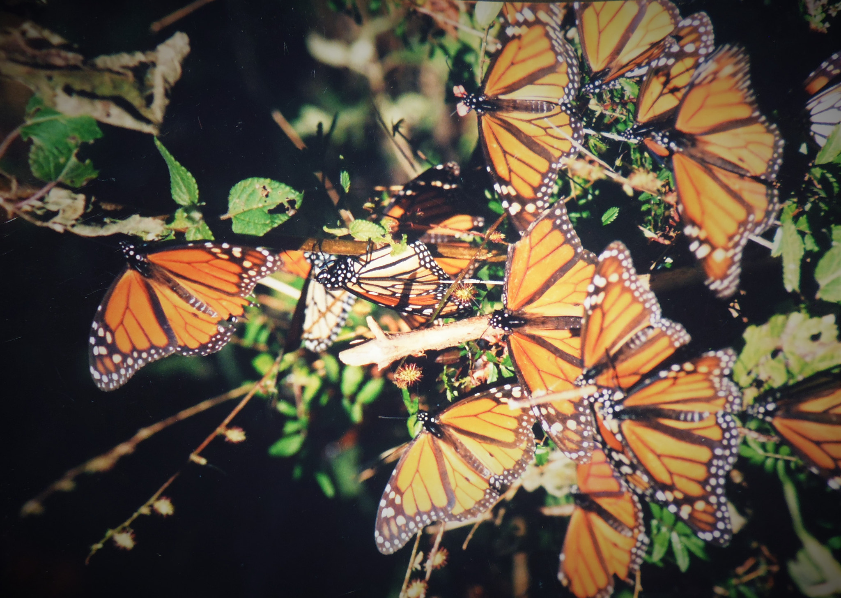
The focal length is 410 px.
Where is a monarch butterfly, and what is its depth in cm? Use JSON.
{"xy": [548, 322], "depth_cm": 15.5}
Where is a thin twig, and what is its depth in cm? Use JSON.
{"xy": [123, 450], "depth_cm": 15.7}
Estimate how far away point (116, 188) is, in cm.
14.6
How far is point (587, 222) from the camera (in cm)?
17.4
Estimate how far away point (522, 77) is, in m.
0.16
